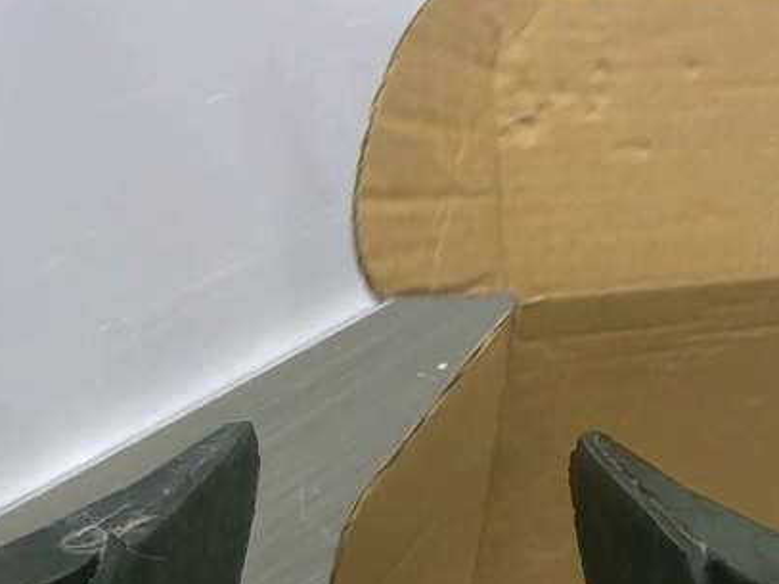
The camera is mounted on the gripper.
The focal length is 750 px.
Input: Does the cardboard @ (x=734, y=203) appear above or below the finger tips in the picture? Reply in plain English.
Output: In the picture, the cardboard @ (x=734, y=203) is above the finger tips.
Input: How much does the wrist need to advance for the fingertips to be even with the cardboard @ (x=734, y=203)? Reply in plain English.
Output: Ignoring sideways offset, the cardboard @ (x=734, y=203) is ahead of the fingertips along the gripper's pointing direction by 37 mm.
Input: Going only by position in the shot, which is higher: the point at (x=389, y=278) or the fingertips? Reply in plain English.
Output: The point at (x=389, y=278) is higher in the shot.
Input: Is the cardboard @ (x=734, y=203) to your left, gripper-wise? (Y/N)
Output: N.
